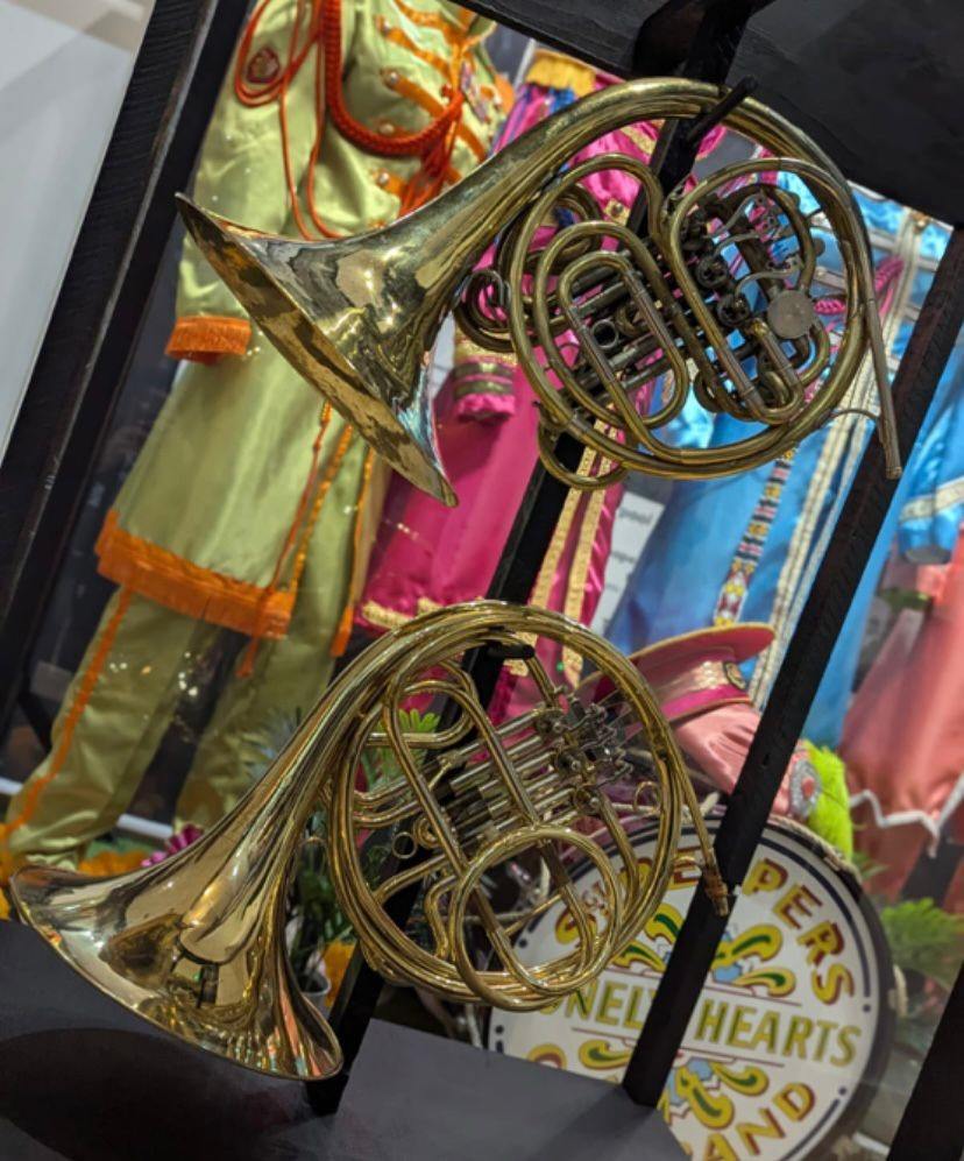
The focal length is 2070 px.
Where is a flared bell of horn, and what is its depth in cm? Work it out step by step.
Location: (182, 968)
Opposite edges: (26, 868), (340, 1049)
Size in pixels = sqrt((340 - 26)^2 + (1049 - 868)^2) = 362 px
Physical size: about 30.0 cm
Distance = focal length * physical size / size in pixels = 2070 * 30.0 / 362 = 171.5 cm
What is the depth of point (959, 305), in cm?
198.3
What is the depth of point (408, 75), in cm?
237.0
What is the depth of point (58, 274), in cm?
181.4
